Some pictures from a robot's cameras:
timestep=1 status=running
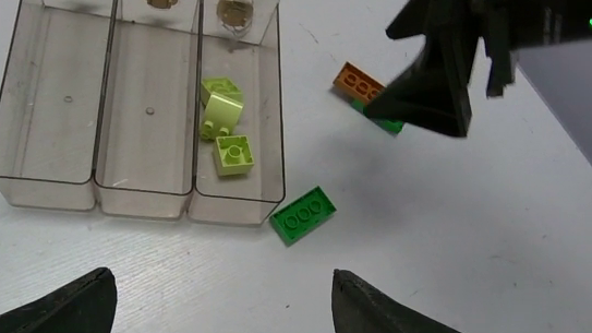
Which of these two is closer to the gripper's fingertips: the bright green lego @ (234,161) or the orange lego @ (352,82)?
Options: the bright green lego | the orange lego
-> the bright green lego
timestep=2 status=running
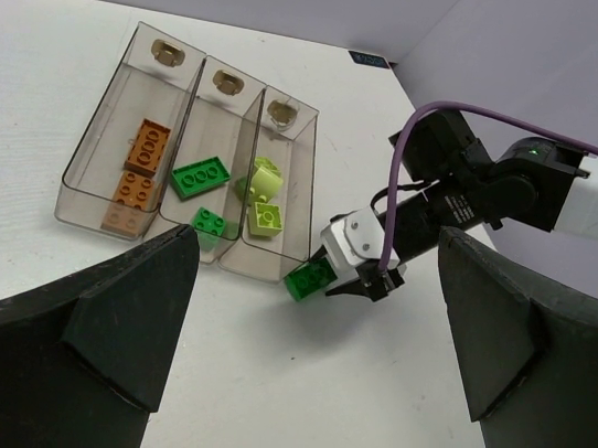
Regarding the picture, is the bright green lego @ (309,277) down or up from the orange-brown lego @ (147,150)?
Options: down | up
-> down
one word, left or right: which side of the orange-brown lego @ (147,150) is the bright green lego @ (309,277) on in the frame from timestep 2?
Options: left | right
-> right
